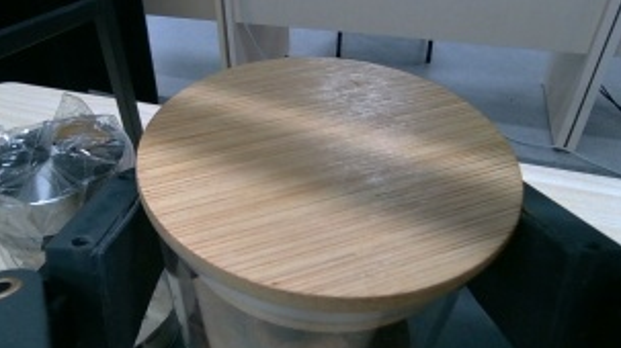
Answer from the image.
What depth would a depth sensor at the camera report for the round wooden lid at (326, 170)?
~6.5 centimeters
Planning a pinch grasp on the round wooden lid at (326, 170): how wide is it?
~5.5 centimeters
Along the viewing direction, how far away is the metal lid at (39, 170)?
~15.0 centimeters
